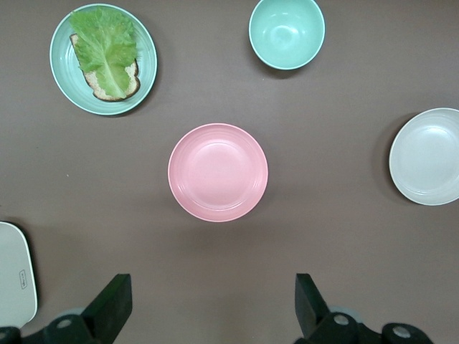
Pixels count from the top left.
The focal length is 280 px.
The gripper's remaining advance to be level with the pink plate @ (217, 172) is 412 mm.
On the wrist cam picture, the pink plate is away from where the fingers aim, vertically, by 32 mm up.
